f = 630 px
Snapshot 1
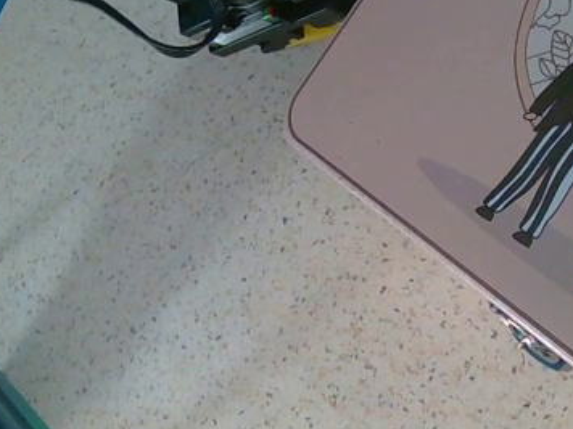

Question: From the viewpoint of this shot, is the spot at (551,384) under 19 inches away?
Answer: yes

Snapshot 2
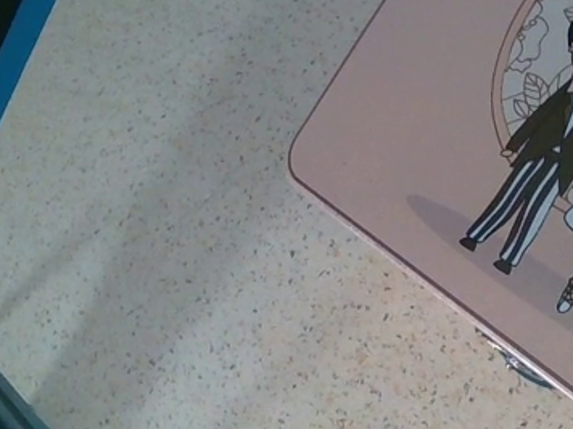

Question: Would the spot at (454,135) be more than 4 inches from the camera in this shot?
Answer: yes

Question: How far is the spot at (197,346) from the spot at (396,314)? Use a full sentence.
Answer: The distance of the spot at (197,346) from the spot at (396,314) is about 5.4 inches.

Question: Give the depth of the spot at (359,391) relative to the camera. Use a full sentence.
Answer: The depth of the spot at (359,391) is 12.2 inches.

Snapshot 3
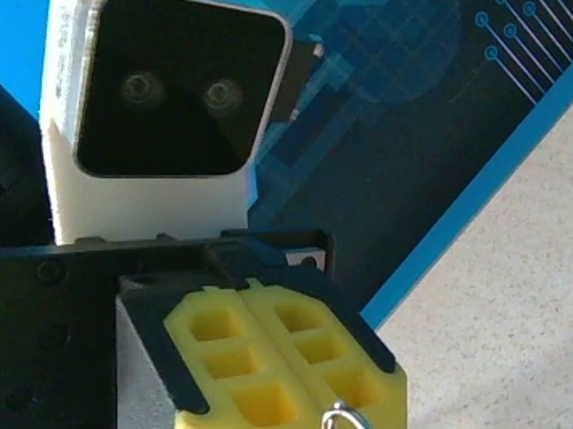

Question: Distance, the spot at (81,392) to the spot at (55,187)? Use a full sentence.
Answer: The estimated distance from the spot at (55,187) to the spot at (81,392) is 1.9 inches.

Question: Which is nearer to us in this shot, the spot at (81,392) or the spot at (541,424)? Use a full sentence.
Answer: When the spot at (81,392) and the spot at (541,424) are compared by distance to the camera, the closer is the spot at (81,392).

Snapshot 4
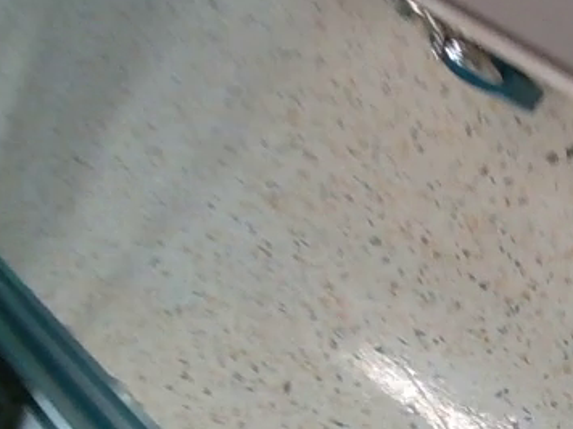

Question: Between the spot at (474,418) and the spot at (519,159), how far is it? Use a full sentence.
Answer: distance from the spot at (519,159) to the spot at (474,418) is roughly 3.4 inches

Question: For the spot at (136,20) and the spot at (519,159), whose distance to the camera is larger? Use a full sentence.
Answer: Between the spot at (136,20) and the spot at (519,159), the more distant from the lens is the spot at (136,20).

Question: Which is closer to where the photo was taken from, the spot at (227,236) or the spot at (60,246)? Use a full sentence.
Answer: Depth-wise, of the spot at (227,236) and the spot at (60,246), the nearer is the spot at (227,236).

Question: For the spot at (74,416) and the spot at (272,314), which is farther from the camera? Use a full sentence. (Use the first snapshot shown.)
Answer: Measured from the camera, the farther of the spot at (74,416) and the spot at (272,314) is the spot at (74,416).

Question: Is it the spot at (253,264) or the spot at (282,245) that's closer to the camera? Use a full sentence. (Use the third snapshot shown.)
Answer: Of the spot at (253,264) and the spot at (282,245), the camera is closer to the spot at (253,264).

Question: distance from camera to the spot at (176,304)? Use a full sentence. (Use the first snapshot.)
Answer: The distance between the camera and the spot at (176,304) comes out to 14.8 inches.

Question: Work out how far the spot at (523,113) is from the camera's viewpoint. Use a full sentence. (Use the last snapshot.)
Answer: The scene depth at the spot at (523,113) is 7.8 inches.

